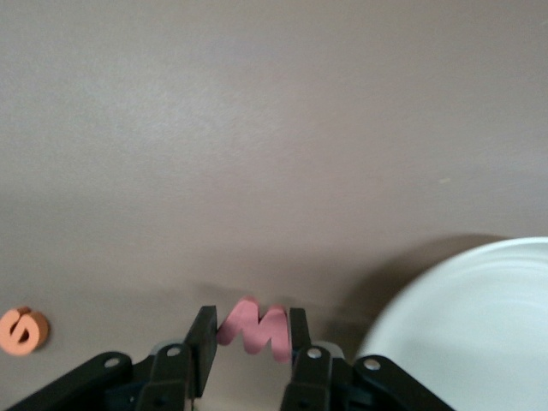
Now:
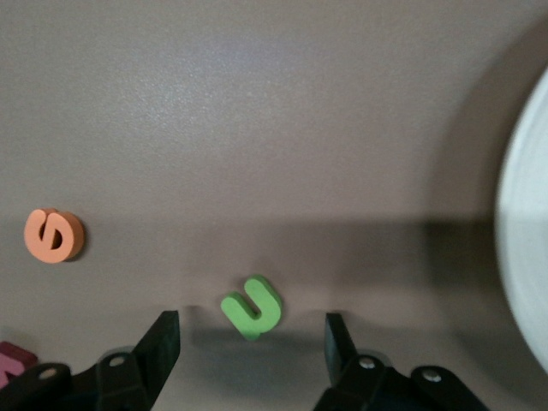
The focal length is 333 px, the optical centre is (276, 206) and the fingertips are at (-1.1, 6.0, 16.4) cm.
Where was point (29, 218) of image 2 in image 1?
[4, 316]
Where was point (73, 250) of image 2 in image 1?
[39, 341]
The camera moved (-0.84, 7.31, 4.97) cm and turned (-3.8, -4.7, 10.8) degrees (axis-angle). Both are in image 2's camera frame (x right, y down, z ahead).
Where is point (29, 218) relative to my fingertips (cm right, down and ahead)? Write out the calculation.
In image 1: (4, 316)
Lens distortion: small
Without the rotation = (4, 316) rotated by (3.8, 4.7, -10.8) degrees = (73, 329)
Shift in y = 329 - 218 = 111 px
Pixels from centre = 329 - 206 = 123 px
Depth = (focal length * move down - pixels from centre * move ahead) / shift = (333 * 7.31 - 123 * 4.97) / 111 = (2434.23 - 611.31) / 111 = 1822.92 / 111 = 16.4 cm
Right of the camera = (x - centre x) * depth / focal length = (29 - 276) * 16.4 / 333 = -12.2 cm
Down from the camera = (y - centre y) * depth / focal length = (218 - 206) * 16.4 / 333 = 0.6 cm
From the fingertips = (right, down, depth) - fingertips = (-12.2, 0.6, 16.4) - (-1.1, 6.0, 16.4) = (-11.1, -5.4, 0.0) cm
Between the fingers? no
